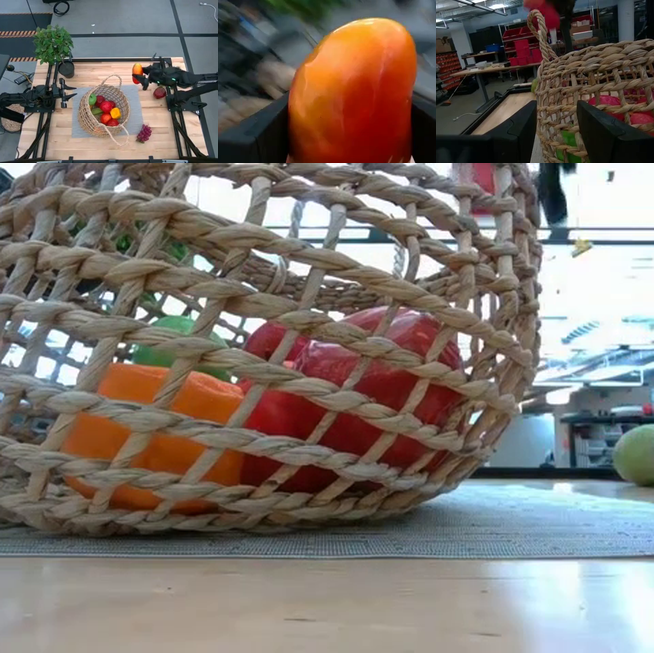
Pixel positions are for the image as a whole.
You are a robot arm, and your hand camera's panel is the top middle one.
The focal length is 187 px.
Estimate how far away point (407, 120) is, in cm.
8.9
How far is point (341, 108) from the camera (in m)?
0.09
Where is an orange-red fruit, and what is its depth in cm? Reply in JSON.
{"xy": [353, 97], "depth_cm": 8.5}
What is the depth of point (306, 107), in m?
0.09
